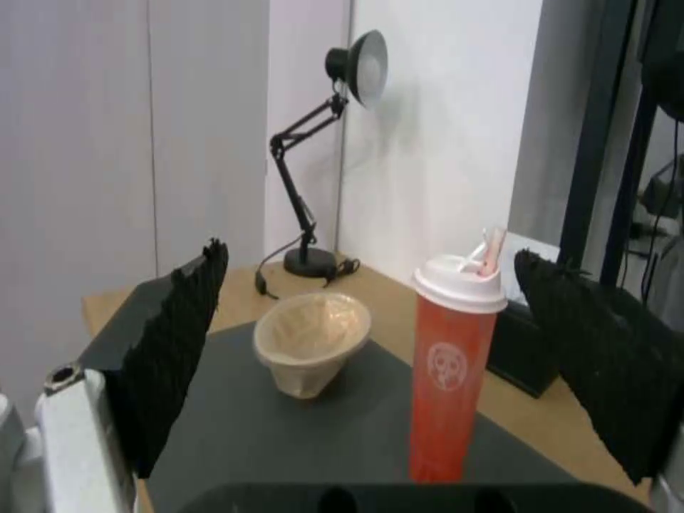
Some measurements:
Measure the surface at (542, 85) to the surface at (474, 155), straight line.
(A) 33.9 centimeters
(B) 16.1 centimeters
=> (B)
Of the surface at (197, 43) and the surface at (542, 85), is the latter farther from the camera?
(A) No
(B) Yes
=> (A)
Could you check if the surface at (637, 220) is closer to the camera than 80 centimeters?
(A) No
(B) Yes
=> (A)
Give the depth of the surface at (542, 391) relative to the camera.
(A) 95.8 centimeters
(B) 56.1 centimeters
=> (B)
Compute the depth of the surface at (345, 182) in camera coordinates.
(A) 380.0 centimeters
(B) 108.9 centimeters
(C) 165.2 centimeters
(D) 250.6 centimeters
=> (B)
Guess how far the surface at (474, 155) is from the lens.
(A) 41.2 centimeters
(B) 139.8 centimeters
(C) 22.4 centimeters
(D) 75.9 centimeters
=> (D)
